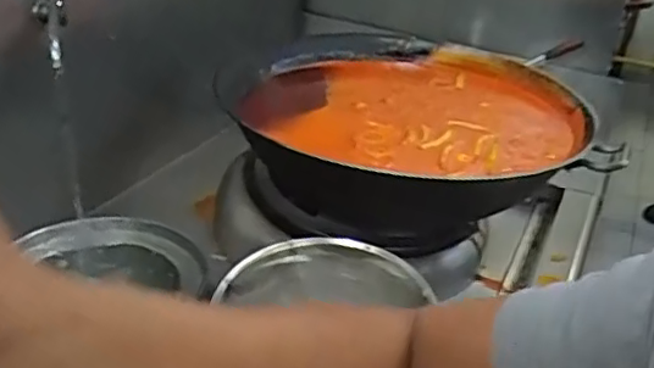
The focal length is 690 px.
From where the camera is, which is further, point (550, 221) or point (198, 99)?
point (550, 221)

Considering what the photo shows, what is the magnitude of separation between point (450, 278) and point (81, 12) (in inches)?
33.93

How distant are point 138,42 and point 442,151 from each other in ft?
2.001

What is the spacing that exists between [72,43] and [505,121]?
2.832 ft

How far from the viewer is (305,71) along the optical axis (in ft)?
4.585

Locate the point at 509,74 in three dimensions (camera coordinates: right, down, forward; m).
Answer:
(0.373, -0.223, 1.404)

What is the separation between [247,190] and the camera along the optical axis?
4.255 feet

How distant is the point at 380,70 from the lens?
1444 millimetres

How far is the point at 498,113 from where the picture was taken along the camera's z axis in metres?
1.262

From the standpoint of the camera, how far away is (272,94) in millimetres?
1357

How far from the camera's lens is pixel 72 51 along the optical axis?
1.384m

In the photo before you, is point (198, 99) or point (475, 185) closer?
point (475, 185)

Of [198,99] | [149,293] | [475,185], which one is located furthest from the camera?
[198,99]

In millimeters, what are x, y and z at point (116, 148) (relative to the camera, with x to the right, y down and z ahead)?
(-462, -79, 1509)

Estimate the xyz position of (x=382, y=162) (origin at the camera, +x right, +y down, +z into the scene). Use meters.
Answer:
(0.086, -0.033, 1.060)

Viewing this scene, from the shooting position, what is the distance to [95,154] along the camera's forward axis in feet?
5.027

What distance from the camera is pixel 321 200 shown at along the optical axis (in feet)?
3.699

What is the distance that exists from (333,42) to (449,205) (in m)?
0.645

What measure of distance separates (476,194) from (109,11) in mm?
760

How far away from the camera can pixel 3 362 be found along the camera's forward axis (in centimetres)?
25.4

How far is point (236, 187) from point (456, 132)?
0.434m

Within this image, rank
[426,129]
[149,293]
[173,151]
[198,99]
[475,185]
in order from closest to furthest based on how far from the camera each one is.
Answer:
1. [149,293]
2. [475,185]
3. [426,129]
4. [198,99]
5. [173,151]
